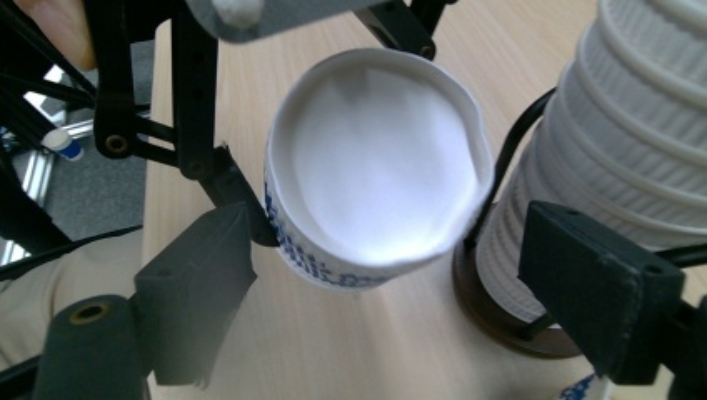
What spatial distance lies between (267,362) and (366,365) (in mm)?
62

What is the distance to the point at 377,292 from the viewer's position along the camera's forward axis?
24.7 centimetres

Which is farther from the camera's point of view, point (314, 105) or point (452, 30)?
point (452, 30)

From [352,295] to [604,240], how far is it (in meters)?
0.189

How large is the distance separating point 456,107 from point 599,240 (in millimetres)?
52

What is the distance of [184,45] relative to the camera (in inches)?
3.95

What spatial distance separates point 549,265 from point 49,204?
4.781 feet

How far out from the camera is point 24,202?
458 mm

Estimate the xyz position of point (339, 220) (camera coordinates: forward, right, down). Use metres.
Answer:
(0.106, -0.004, 0.006)

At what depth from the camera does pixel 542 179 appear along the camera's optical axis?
14.6cm

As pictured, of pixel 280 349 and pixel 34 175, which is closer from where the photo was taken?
pixel 280 349

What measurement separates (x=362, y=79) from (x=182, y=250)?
0.223 ft

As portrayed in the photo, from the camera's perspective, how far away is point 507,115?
1.055 feet

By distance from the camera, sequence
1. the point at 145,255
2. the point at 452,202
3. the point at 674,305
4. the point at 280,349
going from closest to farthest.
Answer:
the point at 674,305 < the point at 452,202 < the point at 280,349 < the point at 145,255

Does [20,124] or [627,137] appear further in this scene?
[20,124]

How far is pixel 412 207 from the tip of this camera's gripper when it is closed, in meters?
0.012

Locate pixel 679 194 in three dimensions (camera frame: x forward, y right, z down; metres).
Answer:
(0.102, 0.093, -0.001)

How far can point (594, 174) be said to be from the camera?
0.121 meters

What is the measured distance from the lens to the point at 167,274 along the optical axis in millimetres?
65

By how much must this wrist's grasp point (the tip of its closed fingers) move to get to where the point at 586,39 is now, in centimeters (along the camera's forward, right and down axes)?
(0.6, 6.8, -5.9)

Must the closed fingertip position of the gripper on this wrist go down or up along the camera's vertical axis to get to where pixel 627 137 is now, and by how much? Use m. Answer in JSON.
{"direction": "up", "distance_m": 0.025}

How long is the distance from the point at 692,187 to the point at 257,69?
37.0 cm

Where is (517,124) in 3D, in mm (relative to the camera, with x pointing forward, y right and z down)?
(159, 72, -33)

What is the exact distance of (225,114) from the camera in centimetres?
35.2

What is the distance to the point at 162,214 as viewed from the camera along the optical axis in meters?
0.294

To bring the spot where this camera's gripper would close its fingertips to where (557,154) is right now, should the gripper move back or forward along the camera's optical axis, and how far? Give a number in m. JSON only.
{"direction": "forward", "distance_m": 0.022}

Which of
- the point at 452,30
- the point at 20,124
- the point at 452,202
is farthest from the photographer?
the point at 20,124
